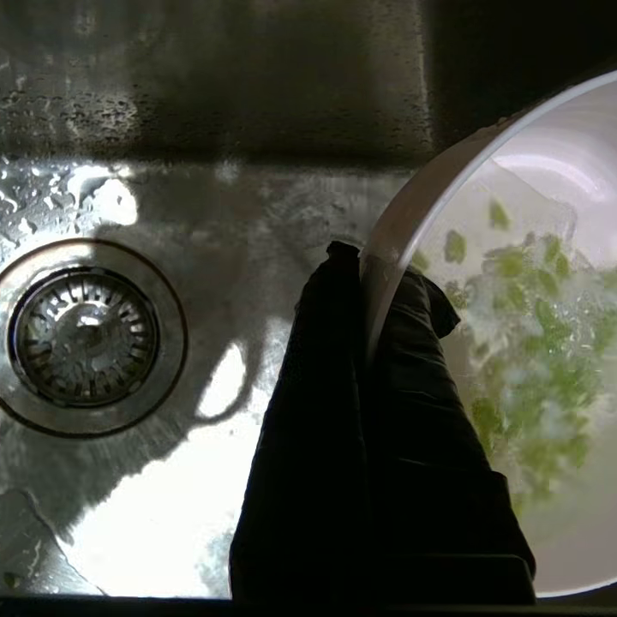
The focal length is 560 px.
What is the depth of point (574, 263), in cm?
17.3
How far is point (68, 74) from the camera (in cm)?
23.5
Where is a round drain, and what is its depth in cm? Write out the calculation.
Position in the image: (80, 322)
Opposite edges: (30, 252), (130, 423)
Size in the image = √((130 − 30)² + (423 − 252)²) = 198 px
Real size ≈ 11.3 cm
Depth = focal length × real size ÷ size in the image = 560 × 11.3 ÷ 198 = 32.0 cm
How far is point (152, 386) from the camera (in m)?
0.34
